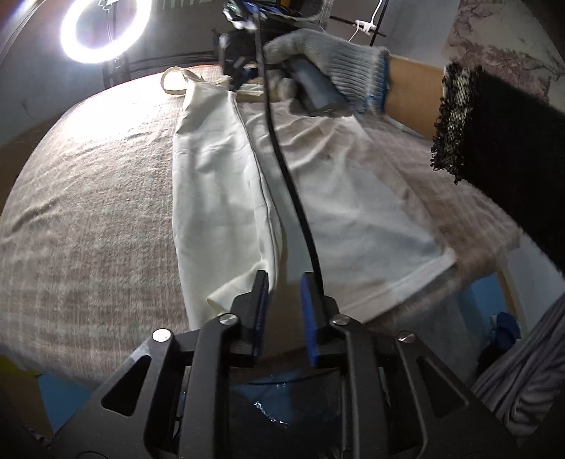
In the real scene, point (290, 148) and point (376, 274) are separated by 17.2 cm, point to point.
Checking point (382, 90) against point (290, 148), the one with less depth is point (382, 90).
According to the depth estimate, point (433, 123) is 12.0 cm from the camera.
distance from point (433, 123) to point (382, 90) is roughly 4.9 cm
